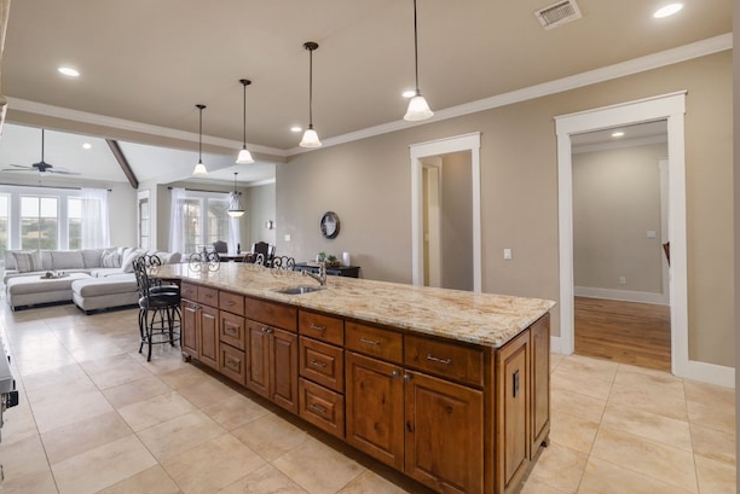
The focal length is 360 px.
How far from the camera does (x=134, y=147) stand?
8.51 metres

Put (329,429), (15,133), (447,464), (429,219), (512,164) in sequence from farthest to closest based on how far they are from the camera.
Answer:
(15,133) > (429,219) > (512,164) > (329,429) > (447,464)

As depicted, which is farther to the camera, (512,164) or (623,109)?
(512,164)

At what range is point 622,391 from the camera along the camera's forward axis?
2834 millimetres

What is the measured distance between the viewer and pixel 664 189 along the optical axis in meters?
5.73

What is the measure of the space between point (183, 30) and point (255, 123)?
92.5 inches

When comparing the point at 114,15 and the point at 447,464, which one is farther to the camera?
the point at 114,15

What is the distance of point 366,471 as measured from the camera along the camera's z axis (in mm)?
1951

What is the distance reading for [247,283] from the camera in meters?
2.96

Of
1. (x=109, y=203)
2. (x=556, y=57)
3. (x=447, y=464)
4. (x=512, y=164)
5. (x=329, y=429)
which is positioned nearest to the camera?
(x=447, y=464)

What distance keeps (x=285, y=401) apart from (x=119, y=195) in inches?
394

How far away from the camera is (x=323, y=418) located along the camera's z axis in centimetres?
214

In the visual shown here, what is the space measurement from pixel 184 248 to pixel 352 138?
691 centimetres

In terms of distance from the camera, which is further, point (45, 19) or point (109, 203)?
point (109, 203)

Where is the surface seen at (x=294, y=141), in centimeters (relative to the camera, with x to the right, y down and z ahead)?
(-127, -177, 607)

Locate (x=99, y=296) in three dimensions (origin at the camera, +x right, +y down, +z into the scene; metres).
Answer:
(-4.30, 0.79, 5.77)

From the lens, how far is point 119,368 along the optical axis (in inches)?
137

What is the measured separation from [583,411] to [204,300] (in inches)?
124

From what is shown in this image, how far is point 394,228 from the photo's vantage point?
16.5 feet

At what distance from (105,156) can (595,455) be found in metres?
10.8

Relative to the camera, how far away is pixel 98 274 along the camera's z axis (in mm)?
7202

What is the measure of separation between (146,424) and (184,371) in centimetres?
98

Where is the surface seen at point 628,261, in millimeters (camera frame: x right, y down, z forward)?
(4508, 254, 6204)
